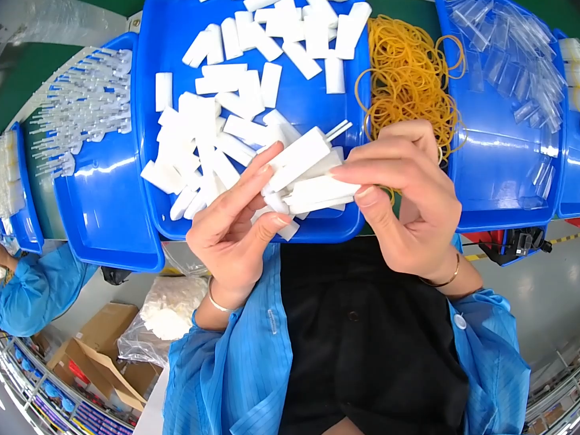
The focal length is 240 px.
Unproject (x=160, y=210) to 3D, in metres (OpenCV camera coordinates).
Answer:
(-0.158, -0.008, 0.267)

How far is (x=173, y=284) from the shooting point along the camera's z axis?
1.14 metres

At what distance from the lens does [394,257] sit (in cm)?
14.5

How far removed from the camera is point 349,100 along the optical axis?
0.22 metres

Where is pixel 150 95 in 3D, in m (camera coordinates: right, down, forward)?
(-0.156, -0.133, 0.212)

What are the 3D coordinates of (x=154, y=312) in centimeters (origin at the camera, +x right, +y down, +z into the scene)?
(-67.3, 46.5, 100.4)

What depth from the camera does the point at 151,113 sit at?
21.9 centimetres

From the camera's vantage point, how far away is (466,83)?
0.635ft

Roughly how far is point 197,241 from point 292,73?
0.18m

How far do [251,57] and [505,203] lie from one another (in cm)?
37.7

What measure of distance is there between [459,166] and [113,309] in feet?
6.58

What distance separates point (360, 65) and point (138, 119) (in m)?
0.24

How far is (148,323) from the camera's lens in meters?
1.02

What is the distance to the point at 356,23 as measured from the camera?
6.44 inches

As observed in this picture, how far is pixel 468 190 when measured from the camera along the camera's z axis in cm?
25.4

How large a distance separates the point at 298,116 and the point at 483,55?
24.3 centimetres

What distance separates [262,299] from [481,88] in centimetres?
34.3

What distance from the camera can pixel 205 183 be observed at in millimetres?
250
